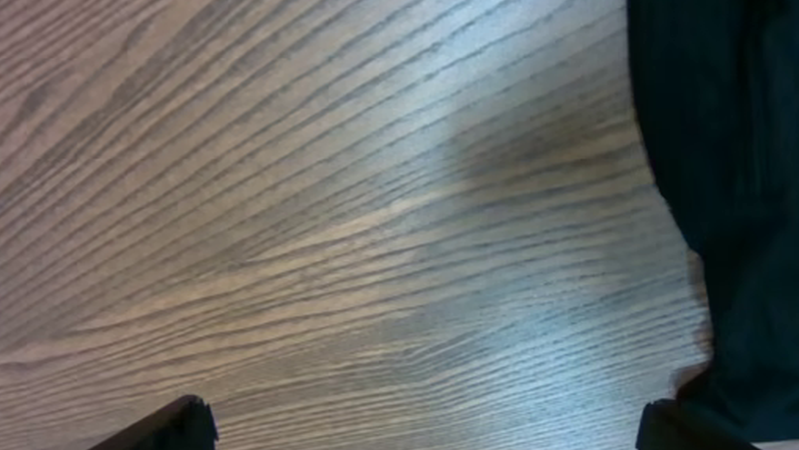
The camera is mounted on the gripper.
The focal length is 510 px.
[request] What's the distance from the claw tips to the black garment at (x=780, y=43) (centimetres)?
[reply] 15.4
